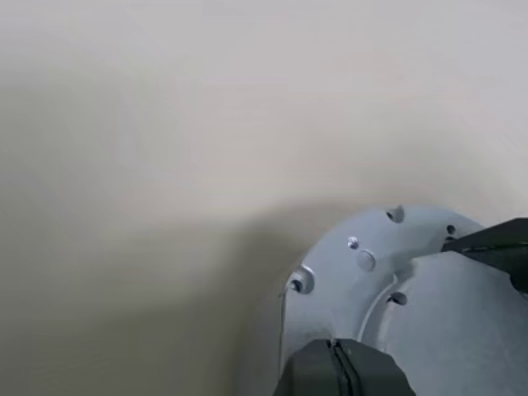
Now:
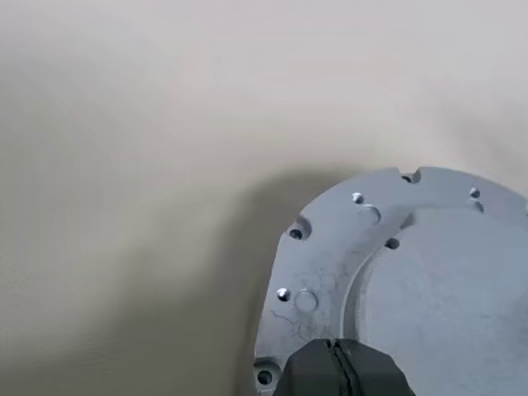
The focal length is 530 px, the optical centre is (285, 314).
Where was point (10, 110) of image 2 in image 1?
[72, 156]
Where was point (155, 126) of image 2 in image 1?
[200, 172]
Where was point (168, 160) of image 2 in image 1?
[211, 204]
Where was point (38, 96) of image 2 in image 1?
[97, 144]
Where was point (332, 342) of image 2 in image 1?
on the gripper
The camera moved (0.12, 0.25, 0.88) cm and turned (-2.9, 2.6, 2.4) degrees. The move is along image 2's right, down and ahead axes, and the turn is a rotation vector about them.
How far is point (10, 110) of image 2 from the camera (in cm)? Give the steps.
Match in image 1: (72, 156)
Lens distortion: small
Corrected for the turn = (72, 156) rotated by (2.9, -2.6, -2.4) degrees = (32, 133)
Parallax in y = 133 - 110 = 23 px
Pixels from centre = 133 - 314 = -181 px
Depth = (focal length * move down - pixels from centre * move ahead) / parallax = (530 * 0.25 - (-181) * 0.88) / 23 = (132.5 - (-159.28)) / 23 = 291.78 / 23 = 12.7 cm
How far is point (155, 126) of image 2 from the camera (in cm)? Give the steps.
Match in image 1: (200, 172)
Lens distortion: small
Corrected for the turn = (200, 172) rotated by (2.9, -2.6, -2.4) degrees = (167, 146)
Parallax in y = 146 - 126 = 20 px
Pixels from centre = 146 - 314 = -168 px
Depth = (focal length * move down - pixels from centre * move ahead) / parallax = (530 * 0.25 - (-168) * 0.88) / 20 = (132.5 - (-147.84)) / 20 = 280.34 / 20 = 14.0 cm
